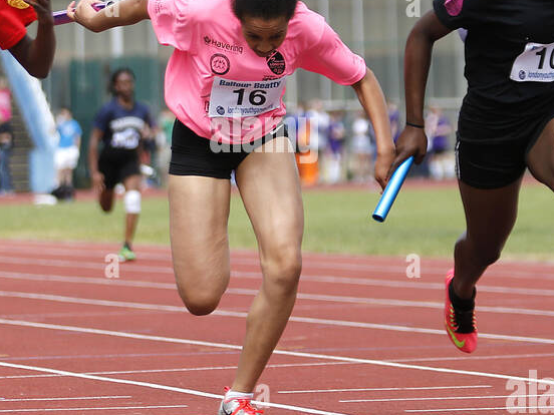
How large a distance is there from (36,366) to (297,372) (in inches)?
55.8

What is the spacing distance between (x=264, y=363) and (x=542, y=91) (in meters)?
1.93

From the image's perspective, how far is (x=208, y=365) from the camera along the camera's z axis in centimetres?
1109

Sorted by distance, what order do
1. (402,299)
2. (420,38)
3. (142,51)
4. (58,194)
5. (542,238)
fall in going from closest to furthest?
(420,38) → (402,299) → (542,238) → (58,194) → (142,51)

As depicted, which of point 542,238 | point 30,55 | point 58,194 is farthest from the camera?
point 58,194

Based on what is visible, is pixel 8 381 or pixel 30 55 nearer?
pixel 30 55

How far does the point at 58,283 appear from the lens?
17700 millimetres

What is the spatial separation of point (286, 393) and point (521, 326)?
12.8 ft

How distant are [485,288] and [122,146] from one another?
6.10 metres

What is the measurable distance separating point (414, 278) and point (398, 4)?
130ft

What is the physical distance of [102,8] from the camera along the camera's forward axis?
327 inches

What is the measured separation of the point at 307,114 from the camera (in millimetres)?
50264

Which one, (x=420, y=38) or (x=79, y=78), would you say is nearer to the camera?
(x=420, y=38)

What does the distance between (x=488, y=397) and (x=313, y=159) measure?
130 feet

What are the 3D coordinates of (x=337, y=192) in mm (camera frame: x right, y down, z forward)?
(1245, -299, 42102)

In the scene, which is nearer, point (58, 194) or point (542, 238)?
point (542, 238)

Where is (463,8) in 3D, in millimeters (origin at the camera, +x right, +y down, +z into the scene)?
(822, -879, 9058)

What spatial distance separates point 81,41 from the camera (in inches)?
2221

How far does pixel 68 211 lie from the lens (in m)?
34.3

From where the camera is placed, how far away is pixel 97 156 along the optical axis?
21.6m

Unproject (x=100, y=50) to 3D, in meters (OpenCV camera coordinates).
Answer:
(-4.77, -4.26, 55.55)

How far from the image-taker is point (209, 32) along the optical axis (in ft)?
26.9

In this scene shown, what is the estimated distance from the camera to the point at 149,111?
73.2 ft
